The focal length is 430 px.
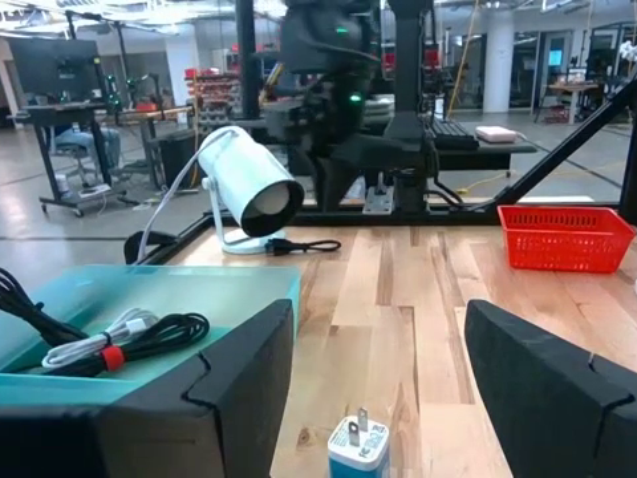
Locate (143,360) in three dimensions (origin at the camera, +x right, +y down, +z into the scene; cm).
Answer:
(-18.8, 13.2, 47.2)

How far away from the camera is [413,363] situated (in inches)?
17.26

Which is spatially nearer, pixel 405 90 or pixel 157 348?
pixel 157 348

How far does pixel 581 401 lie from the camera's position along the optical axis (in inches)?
2.39

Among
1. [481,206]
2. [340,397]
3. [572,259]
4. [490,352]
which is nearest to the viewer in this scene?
[490,352]

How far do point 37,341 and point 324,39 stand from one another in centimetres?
43.5

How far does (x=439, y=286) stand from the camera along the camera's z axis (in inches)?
23.42

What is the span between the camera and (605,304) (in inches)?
20.10

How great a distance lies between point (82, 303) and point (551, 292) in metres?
0.594

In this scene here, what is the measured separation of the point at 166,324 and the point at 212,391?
0.458 m

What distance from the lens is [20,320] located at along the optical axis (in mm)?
462

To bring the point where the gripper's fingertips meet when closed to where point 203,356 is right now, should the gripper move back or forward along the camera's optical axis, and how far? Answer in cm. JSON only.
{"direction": "back", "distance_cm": 3.4}

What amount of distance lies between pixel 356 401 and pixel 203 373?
35.5 centimetres

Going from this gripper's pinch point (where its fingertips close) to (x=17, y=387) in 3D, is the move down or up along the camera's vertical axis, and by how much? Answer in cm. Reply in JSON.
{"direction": "down", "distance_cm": 9.9}

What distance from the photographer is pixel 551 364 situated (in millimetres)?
68

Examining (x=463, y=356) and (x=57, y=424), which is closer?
(x=57, y=424)

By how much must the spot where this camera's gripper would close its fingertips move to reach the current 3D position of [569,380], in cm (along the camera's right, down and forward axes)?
(2.3, 0.1, -4.5)

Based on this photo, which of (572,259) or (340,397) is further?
(572,259)

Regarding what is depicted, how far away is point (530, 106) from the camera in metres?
4.145

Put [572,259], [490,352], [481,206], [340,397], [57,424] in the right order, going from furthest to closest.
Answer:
1. [481,206]
2. [572,259]
3. [340,397]
4. [490,352]
5. [57,424]

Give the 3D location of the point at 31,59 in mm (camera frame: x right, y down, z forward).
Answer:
(-2139, -1342, 3318)

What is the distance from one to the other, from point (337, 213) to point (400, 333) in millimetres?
418

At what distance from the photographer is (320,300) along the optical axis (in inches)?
22.79

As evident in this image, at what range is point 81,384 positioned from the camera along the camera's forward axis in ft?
1.130

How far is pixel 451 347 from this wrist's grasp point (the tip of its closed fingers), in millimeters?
384

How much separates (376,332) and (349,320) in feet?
0.135

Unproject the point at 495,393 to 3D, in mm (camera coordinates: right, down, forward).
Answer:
(37, 32, 87)
